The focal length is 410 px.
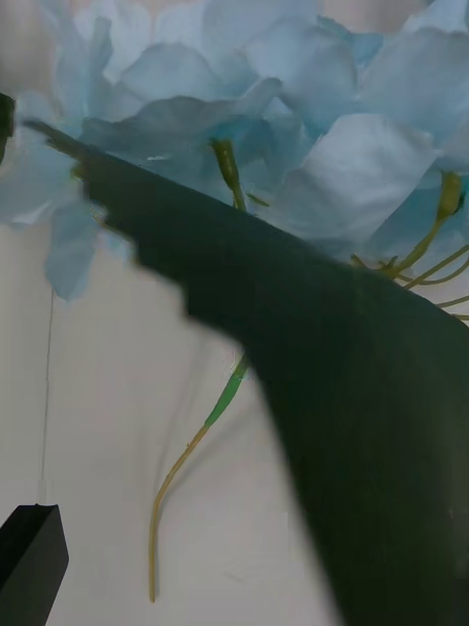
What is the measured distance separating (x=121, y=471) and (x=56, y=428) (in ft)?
0.131

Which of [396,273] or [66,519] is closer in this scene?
[396,273]

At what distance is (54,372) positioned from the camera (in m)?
0.198

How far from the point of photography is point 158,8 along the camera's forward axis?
153 mm

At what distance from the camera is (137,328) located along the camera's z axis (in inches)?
7.42

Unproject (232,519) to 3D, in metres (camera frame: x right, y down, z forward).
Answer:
(-0.001, 0.107, 0.208)

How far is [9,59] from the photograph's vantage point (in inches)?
6.55

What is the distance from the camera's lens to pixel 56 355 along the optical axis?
19.6 centimetres

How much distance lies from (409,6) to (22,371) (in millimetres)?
228

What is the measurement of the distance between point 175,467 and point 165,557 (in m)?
0.058

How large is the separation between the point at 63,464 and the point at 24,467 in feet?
0.075

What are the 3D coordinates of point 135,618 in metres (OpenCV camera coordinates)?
(-0.057, 0.177, 0.231)

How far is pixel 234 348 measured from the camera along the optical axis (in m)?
0.186

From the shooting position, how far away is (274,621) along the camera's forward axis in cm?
22.1

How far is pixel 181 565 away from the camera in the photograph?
0.218 meters

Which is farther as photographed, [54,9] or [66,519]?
[66,519]

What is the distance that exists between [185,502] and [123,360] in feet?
0.269

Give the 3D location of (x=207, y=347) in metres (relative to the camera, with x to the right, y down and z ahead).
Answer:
(-0.012, 0.016, 0.187)

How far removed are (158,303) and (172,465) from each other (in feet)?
0.275

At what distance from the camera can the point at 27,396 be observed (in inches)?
7.99
